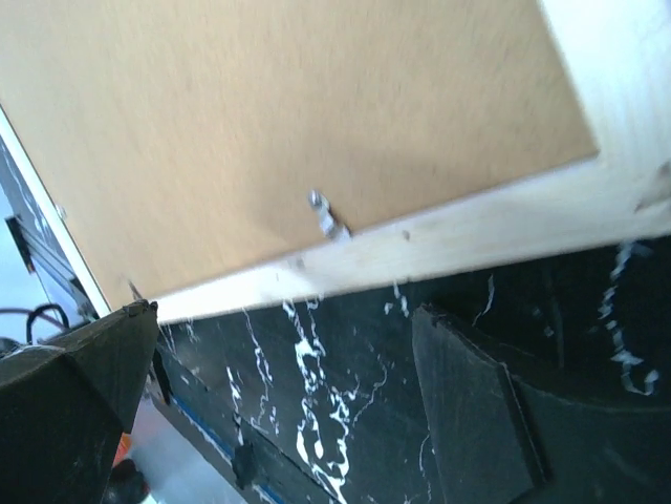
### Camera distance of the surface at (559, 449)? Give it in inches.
Approximately 2.6 in

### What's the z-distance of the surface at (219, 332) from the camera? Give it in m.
Approximately 0.279 m

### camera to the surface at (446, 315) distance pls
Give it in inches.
Approximately 5.1 in

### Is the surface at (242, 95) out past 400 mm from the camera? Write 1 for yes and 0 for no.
0

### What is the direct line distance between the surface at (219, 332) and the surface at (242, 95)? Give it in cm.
Approximately 16.1 cm

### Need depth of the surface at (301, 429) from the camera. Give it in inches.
Approximately 10.1 in

